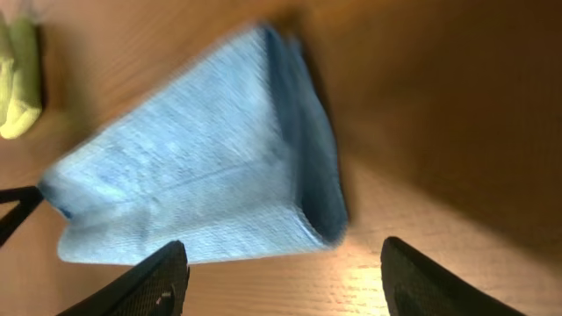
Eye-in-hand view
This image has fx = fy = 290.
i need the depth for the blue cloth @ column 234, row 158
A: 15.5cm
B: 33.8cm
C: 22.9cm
A
